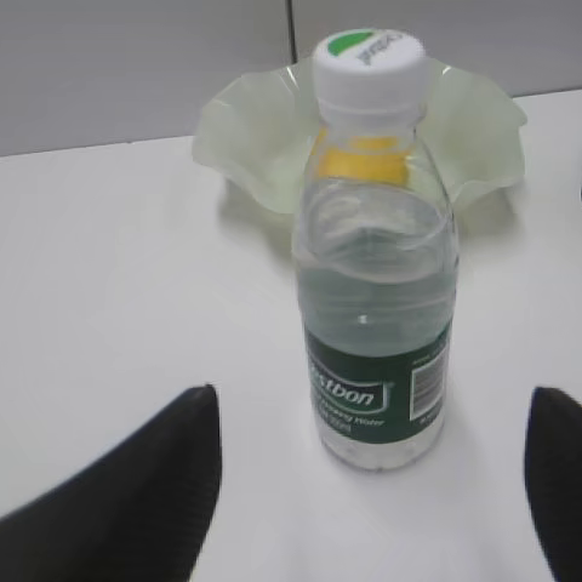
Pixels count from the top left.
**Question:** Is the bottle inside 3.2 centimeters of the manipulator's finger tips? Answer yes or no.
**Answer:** no

